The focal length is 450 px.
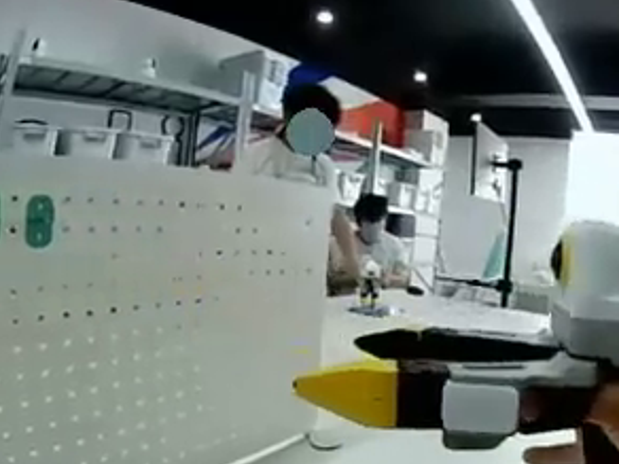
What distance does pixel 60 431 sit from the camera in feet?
1.157

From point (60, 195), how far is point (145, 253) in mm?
108

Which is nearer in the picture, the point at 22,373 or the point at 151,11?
the point at 22,373

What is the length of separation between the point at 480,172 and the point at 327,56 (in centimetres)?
278.2

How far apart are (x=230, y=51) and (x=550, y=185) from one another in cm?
411.2

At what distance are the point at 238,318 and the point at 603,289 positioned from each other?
0.428 metres

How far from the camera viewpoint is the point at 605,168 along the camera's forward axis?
15.443ft

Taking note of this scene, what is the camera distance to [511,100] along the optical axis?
4902mm

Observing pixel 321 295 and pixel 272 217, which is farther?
pixel 321 295

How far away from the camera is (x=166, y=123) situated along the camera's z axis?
306.1 centimetres

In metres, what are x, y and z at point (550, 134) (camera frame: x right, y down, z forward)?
(3.052, -1.362, 5.137)

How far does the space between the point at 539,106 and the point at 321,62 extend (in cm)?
291.6

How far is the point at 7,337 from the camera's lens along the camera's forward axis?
319mm

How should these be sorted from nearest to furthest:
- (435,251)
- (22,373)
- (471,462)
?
1. (22,373)
2. (471,462)
3. (435,251)

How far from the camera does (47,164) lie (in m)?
0.343

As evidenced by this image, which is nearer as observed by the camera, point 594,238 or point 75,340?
point 594,238

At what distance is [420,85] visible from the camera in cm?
505.5

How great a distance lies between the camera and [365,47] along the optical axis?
13.779 ft

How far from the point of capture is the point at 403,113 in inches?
209.42

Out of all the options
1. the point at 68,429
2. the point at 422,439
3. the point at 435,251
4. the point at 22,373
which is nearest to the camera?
the point at 22,373

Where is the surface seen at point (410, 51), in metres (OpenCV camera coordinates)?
(0.963, -1.848, 4.212)

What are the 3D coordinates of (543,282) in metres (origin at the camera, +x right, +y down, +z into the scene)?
(1.881, 0.370, 3.253)

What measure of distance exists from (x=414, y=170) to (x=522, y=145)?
171.0 centimetres
